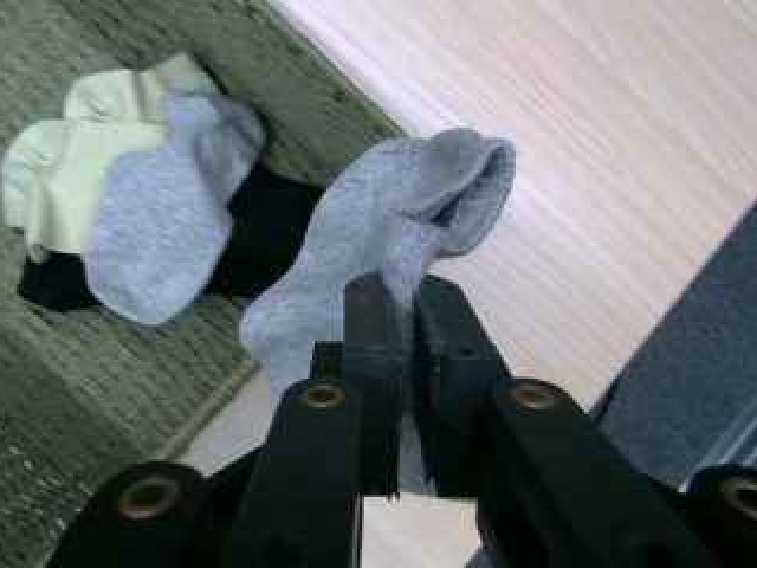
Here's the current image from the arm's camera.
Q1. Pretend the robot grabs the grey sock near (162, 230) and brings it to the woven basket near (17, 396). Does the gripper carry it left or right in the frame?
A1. Left.

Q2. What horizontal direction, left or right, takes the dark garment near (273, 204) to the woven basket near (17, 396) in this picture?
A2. Left.

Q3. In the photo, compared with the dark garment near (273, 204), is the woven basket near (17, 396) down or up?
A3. Down.

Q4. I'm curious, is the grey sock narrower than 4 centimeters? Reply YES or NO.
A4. NO.

